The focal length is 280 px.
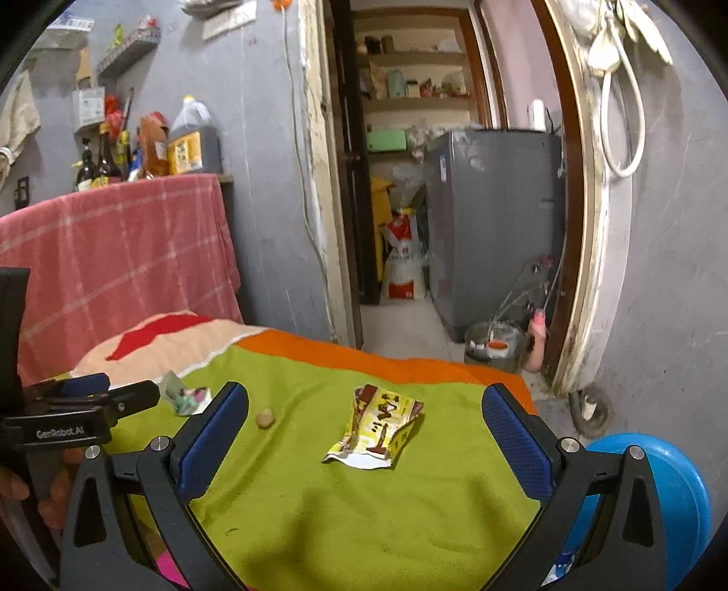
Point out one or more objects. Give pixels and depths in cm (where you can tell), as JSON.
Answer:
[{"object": "grey appliance", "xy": [492, 227], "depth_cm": 91.4}, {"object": "yellow wrapper", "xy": [376, 430], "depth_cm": 19.1}, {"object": "folded wrapper", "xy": [187, 396], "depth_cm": 22.7}, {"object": "blue round bin", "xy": [678, 491]}]

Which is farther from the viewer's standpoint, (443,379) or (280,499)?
(443,379)

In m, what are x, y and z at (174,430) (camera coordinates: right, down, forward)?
(-0.165, 0.112, 0.189)

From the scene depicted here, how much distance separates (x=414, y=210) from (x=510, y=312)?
0.828 metres

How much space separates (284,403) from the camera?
23.4 centimetres

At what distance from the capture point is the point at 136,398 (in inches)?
5.05

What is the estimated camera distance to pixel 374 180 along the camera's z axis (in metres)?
1.459

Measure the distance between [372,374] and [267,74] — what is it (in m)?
0.699

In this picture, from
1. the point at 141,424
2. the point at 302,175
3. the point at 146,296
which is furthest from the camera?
the point at 302,175

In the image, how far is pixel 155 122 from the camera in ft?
1.483

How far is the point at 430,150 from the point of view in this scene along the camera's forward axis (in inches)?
43.25

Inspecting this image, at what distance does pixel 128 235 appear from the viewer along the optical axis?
30.7 centimetres

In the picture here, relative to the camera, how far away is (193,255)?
466mm

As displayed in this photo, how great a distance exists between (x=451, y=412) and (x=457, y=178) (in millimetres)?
866

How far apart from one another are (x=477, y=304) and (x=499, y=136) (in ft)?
2.143

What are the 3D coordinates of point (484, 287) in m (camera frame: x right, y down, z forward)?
(0.473, -0.065, 0.998)

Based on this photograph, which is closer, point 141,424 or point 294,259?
point 141,424

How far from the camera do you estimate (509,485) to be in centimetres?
14.3
